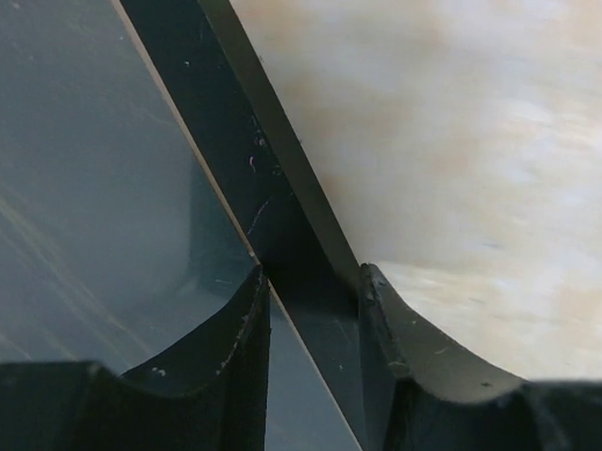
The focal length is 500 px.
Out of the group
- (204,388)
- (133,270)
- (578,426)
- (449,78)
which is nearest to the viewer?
(578,426)

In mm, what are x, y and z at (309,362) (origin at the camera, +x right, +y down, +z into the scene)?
(3, 46, 169)

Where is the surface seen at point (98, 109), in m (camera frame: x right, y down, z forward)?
(-0.062, -0.036, 0.154)

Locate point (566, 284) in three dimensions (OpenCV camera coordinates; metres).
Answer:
(0.078, 0.017, 0.144)

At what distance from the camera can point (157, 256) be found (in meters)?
0.172

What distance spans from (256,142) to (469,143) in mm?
58

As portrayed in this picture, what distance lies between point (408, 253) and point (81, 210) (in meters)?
0.109

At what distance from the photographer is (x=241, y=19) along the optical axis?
13.9cm

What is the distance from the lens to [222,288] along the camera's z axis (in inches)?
6.70

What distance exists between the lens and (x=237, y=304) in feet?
0.364

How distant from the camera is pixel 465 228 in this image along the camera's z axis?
0.478 ft

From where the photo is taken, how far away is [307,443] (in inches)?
7.49

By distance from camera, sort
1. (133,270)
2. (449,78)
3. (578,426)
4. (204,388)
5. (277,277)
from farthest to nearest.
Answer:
(133,270), (277,277), (449,78), (204,388), (578,426)

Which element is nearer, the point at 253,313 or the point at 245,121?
the point at 253,313

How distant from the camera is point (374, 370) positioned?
112 mm

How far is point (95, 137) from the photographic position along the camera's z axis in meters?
0.158

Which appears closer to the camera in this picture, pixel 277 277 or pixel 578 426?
pixel 578 426

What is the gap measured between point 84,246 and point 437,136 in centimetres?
12.4

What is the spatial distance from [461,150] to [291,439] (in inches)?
4.92

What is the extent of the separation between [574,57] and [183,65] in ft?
0.328

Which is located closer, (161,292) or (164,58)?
(164,58)

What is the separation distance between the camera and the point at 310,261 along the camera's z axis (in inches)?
5.82

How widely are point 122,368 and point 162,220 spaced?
68 mm
